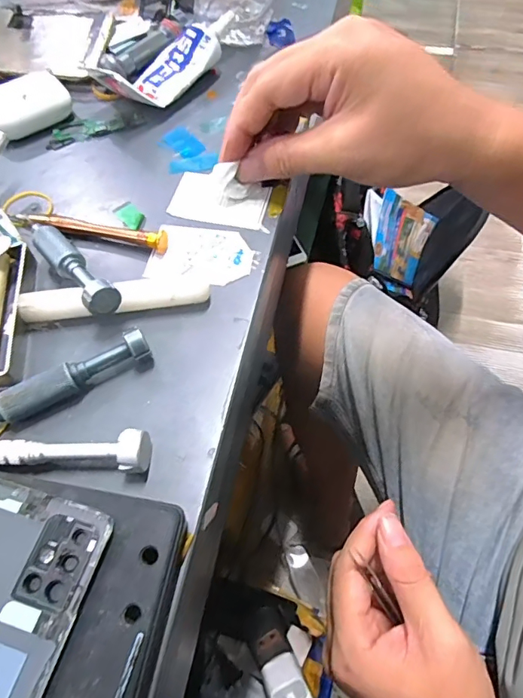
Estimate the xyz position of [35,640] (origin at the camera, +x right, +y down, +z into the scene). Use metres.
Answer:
(-0.080, 0.102, 0.166)

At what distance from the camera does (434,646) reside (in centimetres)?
24.8

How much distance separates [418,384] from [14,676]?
0.393m

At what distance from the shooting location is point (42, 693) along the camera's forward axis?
0.516ft

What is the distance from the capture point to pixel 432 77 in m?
0.237

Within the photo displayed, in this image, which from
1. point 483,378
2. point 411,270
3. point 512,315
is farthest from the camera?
point 512,315

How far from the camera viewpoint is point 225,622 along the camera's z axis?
60.5 cm

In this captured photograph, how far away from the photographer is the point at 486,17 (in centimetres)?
174.6

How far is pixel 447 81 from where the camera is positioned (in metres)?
0.242

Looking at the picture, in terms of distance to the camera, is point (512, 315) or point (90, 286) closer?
point (90, 286)

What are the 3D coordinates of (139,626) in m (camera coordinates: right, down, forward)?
(-0.043, 0.099, 0.168)

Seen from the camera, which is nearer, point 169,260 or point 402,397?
point 169,260

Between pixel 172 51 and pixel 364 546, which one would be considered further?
pixel 172 51

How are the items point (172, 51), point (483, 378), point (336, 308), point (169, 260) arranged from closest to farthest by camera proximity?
1. point (169, 260)
2. point (172, 51)
3. point (483, 378)
4. point (336, 308)

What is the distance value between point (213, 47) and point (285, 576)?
2.558ft

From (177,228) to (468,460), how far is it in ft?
1.084

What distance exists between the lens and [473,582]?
389mm

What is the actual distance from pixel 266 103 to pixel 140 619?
25.1 cm

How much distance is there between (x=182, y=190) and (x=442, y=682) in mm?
317

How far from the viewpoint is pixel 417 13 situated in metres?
1.715

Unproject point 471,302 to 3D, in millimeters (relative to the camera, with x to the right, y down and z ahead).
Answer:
(502, -111, 1126)

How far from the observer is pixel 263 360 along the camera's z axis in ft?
2.242

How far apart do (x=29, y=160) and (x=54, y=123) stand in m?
0.035
